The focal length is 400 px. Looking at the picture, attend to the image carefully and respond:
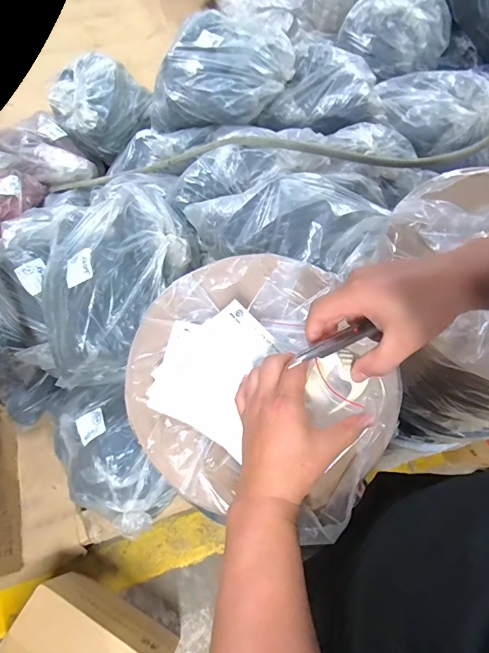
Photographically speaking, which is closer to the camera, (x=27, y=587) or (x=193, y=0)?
(x=27, y=587)

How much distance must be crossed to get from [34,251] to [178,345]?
646 mm

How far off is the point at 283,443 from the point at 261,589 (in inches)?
4.16

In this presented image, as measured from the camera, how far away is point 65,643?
81.3 cm

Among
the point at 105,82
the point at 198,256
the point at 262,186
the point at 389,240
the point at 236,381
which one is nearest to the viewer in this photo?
the point at 236,381

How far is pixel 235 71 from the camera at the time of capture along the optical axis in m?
1.122

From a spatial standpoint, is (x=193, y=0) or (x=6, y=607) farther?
(x=193, y=0)

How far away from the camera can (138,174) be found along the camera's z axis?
116.5cm

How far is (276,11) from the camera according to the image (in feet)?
4.723

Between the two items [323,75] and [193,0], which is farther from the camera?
[193,0]

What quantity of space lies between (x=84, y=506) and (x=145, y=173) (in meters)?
0.922

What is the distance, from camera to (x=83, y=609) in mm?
856

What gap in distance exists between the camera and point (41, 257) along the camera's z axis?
0.947 metres

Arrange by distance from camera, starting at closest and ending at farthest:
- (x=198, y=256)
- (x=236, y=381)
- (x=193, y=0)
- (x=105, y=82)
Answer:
(x=236, y=381) → (x=198, y=256) → (x=105, y=82) → (x=193, y=0)

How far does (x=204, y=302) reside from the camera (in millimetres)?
530

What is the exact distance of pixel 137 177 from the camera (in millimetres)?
1153

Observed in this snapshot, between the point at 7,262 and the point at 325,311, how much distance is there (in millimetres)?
873

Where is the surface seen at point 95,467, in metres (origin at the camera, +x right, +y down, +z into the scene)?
(-0.344, 0.325, 0.924)

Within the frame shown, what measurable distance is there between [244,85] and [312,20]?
0.606 metres

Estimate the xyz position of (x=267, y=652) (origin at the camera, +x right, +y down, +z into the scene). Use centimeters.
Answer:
(1.4, 20.0, 24.6)

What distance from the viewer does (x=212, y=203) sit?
0.826 m

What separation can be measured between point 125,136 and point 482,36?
1.162m

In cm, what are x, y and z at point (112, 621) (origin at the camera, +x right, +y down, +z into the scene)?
(-29.0, 64.9, 88.2)
